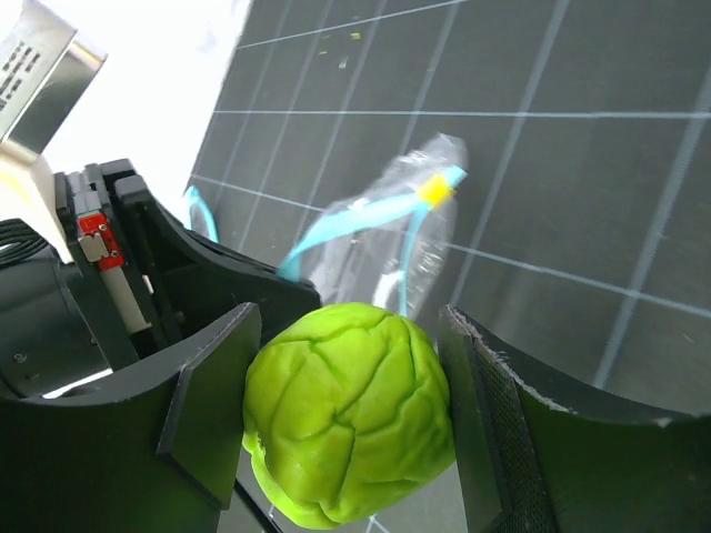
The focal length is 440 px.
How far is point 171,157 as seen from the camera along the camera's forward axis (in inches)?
28.18

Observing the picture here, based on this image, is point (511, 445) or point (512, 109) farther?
point (512, 109)

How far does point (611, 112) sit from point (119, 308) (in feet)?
0.978

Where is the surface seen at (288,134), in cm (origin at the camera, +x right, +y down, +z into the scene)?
(-8.4, -15.9, 52.7)

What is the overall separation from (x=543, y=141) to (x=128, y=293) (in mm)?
277

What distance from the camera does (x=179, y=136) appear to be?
2.346 feet

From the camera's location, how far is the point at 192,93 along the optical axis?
2.319 ft

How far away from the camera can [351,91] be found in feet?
1.519

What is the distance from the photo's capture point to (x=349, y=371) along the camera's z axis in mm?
112

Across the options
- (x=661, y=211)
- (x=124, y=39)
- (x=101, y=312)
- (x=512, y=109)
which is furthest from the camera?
(x=124, y=39)

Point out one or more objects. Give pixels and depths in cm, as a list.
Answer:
- round lime-green toy fruit (350, 412): 10.8 cm

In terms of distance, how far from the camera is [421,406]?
4.49 inches

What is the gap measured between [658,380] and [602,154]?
0.139 metres

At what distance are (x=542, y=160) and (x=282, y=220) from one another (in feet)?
0.947

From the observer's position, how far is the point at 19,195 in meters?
0.128

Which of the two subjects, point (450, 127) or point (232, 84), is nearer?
point (450, 127)

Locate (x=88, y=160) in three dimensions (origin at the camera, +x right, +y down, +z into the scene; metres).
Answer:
(-0.400, -0.157, 0.641)

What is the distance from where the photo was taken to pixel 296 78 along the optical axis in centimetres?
54.6
